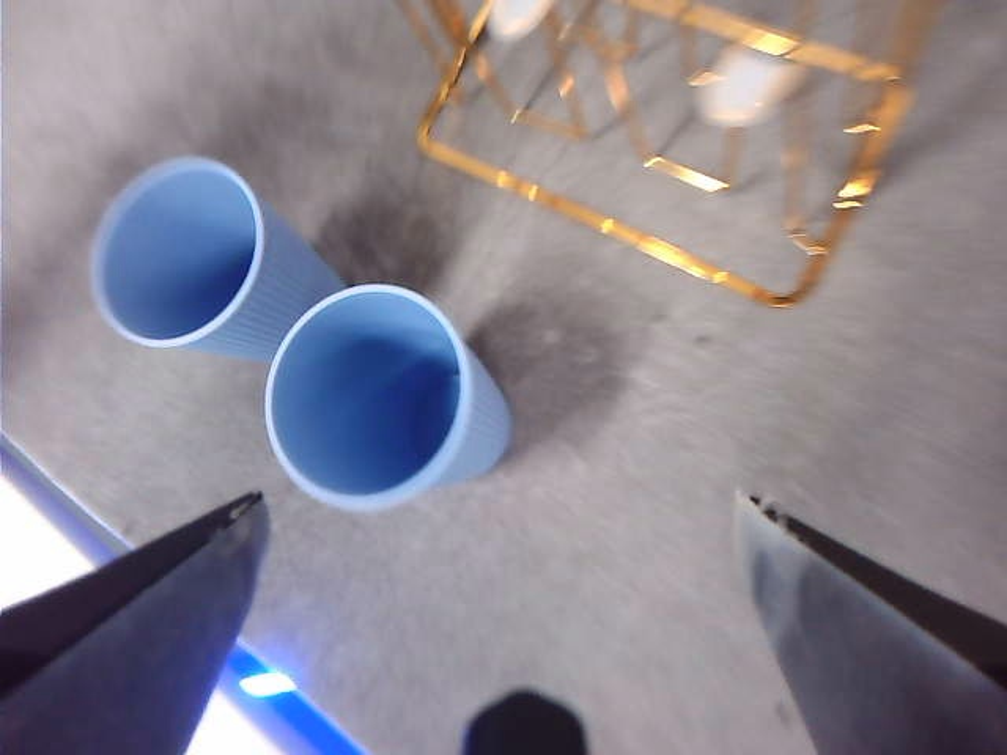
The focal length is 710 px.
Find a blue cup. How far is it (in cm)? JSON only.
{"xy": [386, 412], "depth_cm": 34.8}
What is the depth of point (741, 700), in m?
0.31
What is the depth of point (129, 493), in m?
0.40
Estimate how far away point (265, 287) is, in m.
0.30
